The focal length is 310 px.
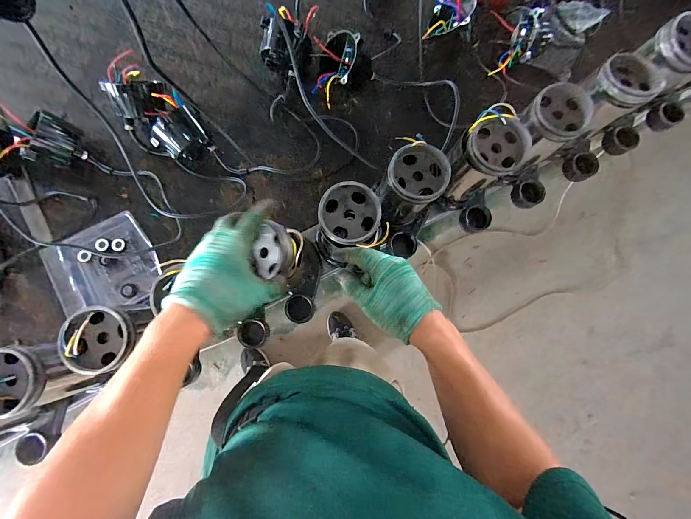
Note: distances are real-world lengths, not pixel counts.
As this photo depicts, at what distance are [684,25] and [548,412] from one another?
1.448 meters

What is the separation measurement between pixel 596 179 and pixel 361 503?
67.40 inches

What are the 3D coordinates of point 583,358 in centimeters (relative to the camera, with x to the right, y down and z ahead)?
(101.8, 42.1, 134.5)

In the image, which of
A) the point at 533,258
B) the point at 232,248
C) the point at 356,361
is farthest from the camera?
the point at 533,258

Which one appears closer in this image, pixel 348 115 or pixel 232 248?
pixel 232 248

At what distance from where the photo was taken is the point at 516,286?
4.491ft

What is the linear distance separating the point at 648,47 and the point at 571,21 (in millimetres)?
233

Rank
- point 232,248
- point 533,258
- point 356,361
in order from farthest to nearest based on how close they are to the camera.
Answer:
point 533,258, point 356,361, point 232,248

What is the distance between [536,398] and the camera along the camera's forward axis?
1.415 metres

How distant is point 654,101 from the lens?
63.8 centimetres

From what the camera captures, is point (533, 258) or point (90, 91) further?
point (533, 258)

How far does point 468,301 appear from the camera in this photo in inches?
55.60

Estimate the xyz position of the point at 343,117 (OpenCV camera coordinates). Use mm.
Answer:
(-4, -306, 677)

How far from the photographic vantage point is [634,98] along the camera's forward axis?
0.490 metres

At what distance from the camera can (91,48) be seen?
2.256ft

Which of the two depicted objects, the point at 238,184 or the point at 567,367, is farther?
the point at 567,367

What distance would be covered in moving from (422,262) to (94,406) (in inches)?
49.36

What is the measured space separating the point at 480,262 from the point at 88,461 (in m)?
1.367

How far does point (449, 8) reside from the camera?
61.9 cm

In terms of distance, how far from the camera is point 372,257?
1.245 ft

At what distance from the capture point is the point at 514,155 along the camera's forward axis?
484 millimetres

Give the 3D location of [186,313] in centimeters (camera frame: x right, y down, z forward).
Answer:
(-16.1, 5.4, 31.9)

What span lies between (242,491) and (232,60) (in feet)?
2.471
